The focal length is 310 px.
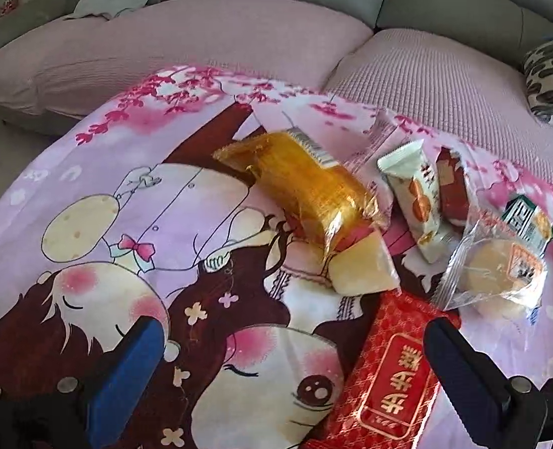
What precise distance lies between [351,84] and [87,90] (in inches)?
21.29

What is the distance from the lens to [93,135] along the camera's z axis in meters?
0.261

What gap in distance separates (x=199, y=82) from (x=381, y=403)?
366 millimetres

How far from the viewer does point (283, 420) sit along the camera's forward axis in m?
0.141

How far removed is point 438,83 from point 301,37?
0.283m

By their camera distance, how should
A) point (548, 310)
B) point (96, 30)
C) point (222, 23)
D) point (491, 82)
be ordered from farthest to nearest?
point (96, 30) > point (222, 23) > point (491, 82) > point (548, 310)

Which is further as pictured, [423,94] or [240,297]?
[423,94]

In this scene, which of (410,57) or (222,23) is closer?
(410,57)

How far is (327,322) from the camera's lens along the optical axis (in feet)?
0.581

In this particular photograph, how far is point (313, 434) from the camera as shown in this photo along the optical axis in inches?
5.33

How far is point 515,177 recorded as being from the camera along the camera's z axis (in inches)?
10.55

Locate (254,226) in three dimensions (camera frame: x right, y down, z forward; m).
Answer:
(-0.015, 0.001, 0.209)

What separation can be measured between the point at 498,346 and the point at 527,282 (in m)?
0.053

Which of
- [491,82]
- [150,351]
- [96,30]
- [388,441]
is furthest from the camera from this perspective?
[96,30]

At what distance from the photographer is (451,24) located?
0.609 m

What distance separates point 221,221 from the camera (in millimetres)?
206

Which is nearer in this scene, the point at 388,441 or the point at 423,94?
the point at 388,441

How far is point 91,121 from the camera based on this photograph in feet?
0.896

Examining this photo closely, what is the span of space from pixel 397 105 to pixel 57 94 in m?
0.768

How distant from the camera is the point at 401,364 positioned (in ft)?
0.496

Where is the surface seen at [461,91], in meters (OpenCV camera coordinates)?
(0.284, -0.210, 0.383)

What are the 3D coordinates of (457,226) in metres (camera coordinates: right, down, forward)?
(0.145, 0.001, 0.218)

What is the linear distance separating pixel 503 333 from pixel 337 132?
229 millimetres
